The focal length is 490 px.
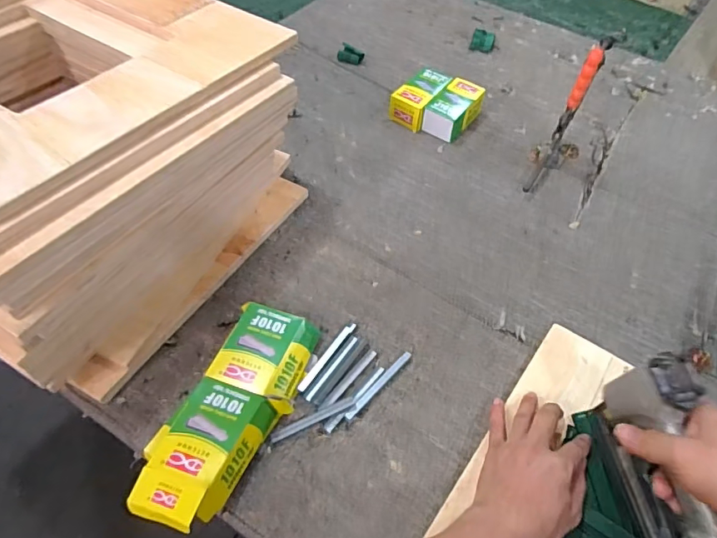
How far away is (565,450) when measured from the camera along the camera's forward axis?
49.0cm

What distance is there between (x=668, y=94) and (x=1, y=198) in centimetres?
113.2

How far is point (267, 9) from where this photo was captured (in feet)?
7.255

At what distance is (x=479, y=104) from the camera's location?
0.888 m

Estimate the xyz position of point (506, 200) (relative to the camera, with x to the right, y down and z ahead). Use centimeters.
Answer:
(24.4, -11.2, 78.3)

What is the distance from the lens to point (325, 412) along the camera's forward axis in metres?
0.572

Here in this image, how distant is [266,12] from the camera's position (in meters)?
2.175

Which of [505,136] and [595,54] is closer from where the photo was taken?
[595,54]

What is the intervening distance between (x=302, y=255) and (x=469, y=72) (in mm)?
585

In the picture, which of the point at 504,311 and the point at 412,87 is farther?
the point at 412,87

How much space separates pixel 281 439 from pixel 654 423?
1.265 ft

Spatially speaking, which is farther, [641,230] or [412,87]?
[412,87]

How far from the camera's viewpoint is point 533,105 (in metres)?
0.939

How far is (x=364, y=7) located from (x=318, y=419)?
3.176 ft

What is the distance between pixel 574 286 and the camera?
688mm

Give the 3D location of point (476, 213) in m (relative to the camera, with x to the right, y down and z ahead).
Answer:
(0.191, -0.089, 0.771)

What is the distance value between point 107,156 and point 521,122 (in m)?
0.718

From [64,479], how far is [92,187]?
0.822m

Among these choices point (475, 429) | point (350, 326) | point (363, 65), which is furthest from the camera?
point (363, 65)

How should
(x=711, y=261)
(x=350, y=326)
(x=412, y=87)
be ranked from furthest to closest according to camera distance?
(x=412, y=87)
(x=711, y=261)
(x=350, y=326)

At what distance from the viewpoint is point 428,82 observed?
898 mm

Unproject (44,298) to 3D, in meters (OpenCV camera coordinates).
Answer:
(-0.286, 0.027, 0.465)

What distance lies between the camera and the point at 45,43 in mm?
685
